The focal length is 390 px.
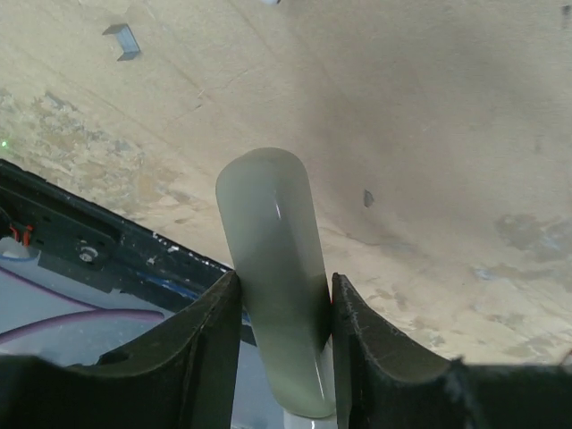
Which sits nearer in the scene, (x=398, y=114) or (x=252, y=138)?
(x=398, y=114)

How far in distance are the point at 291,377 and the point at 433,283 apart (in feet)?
0.594

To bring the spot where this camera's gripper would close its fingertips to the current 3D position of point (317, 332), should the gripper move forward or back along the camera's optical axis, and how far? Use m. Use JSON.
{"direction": "back", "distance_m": 0.018}

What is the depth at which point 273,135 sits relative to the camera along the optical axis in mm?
204

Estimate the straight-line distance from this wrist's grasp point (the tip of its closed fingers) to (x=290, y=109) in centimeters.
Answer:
8.8

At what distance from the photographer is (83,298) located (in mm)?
405

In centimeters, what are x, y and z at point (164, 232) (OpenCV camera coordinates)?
(-9.2, 1.4, 29.6)

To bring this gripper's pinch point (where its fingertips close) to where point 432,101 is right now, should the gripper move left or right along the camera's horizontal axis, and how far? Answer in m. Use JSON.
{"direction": "right", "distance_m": 0.066}

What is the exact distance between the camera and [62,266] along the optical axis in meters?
0.357

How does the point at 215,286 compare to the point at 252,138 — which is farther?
the point at 252,138

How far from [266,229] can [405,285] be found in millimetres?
208

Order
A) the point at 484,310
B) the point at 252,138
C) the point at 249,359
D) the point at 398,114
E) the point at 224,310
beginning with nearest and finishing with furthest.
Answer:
the point at 224,310 < the point at 398,114 < the point at 252,138 < the point at 484,310 < the point at 249,359

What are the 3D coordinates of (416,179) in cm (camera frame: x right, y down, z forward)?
(7.2, -1.9, 20.8)

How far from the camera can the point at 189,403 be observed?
0.251ft

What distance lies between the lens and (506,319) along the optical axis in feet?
0.992

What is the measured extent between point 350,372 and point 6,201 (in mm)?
287

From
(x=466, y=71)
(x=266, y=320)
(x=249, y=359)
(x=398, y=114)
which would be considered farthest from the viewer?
(x=249, y=359)

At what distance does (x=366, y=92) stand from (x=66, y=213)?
23.8 cm

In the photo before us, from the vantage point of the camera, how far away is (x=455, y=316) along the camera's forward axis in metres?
0.314

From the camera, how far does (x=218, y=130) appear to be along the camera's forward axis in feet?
0.685

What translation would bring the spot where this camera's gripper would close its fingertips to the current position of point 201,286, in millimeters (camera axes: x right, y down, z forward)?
(-76, 39, 200)

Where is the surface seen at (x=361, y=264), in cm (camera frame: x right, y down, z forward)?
(5.6, 3.7, 28.0)

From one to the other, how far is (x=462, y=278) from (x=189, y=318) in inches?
9.09

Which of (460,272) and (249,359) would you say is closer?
(460,272)

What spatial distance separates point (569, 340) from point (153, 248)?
355mm

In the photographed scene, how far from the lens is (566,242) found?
222 mm

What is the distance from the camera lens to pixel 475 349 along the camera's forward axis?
1.161 ft
